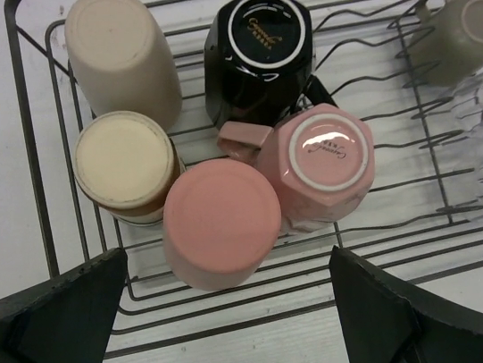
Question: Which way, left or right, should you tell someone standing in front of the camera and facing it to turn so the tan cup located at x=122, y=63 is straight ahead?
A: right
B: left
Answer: A

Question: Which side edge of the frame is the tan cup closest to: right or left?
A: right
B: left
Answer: B

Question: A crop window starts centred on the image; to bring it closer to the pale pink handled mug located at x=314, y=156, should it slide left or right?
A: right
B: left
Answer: A

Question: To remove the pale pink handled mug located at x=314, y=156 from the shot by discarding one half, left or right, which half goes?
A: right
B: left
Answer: A

